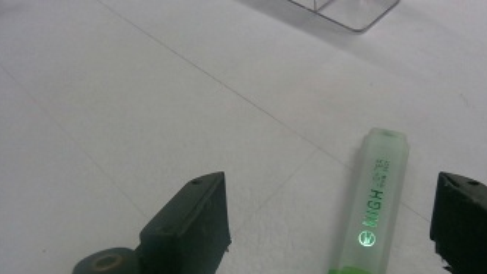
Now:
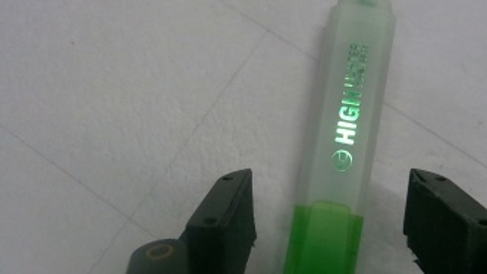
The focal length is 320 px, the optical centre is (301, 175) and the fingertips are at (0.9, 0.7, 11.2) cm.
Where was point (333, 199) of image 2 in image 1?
[359, 267]
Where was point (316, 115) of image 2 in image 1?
[349, 204]
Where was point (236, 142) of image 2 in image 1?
[287, 222]
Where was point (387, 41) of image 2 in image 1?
[403, 160]
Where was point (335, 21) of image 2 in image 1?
[366, 144]
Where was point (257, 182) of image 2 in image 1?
[299, 253]
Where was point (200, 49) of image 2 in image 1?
[269, 156]
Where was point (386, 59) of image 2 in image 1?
[402, 171]
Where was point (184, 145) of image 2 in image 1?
[247, 220]
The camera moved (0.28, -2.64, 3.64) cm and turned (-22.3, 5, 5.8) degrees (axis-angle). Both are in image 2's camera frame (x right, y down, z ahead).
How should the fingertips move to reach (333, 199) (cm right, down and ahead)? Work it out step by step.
Match in image 1: (359, 267)
Lens distortion: small
Corrected for the turn = (359, 267) rotated by (22.3, -5, -5.8) degrees = (331, 135)
Shift in y = 135 - 199 = -64 px
Pixels from centre = 135 - 175 = -40 px
Depth = (focal length * move down - pixels from centre * move ahead) / shift = (320 * (-2.64) - (-40) * 3.64) / (-64) = (-844.8 - (-145.6)) / (-64) = -699.2 / (-64) = 10.9 cm
Right of the camera = (x - centre x) * depth / focal length = (333 - 301) * 10.9 / 320 = 1.1 cm
Down from the camera = (y - centre y) * depth / focal length = (199 - 175) * 10.9 / 320 = 0.8 cm
Offset = (right, down, depth) - fingertips = (1.1, 0.8, 10.9) - (0.9, 0.7, 11.2) = (0.2, 0.1, -0.3) cm
Between the fingers? yes
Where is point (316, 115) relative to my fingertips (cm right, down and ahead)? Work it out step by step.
Match in image 1: (349, 204)
Lens distortion: small
Corrected for the turn = (349, 204) rotated by (22.3, -5, -5.8) degrees = (318, 73)
Shift in y = 73 - 115 = -42 px
Pixels from centre = 73 - 175 = -102 px
Depth = (focal length * move down - pixels from centre * move ahead) / shift = (320 * (-2.64) - (-102) * 3.64) / (-42) = (-844.8 - (-371.28)) / (-42) = -473.52 / (-42) = 11.3 cm
Right of the camera = (x - centre x) * depth / focal length = (316 - 301) * 11.3 / 320 = 0.5 cm
Down from the camera = (y - centre y) * depth / focal length = (115 - 175) * 11.3 / 320 = -2.1 cm
Offset = (right, down, depth) - fingertips = (0.5, -2.1, 11.3) - (0.9, 0.7, 11.2) = (-0.4, -2.8, 0.1) cm
Between the fingers? no
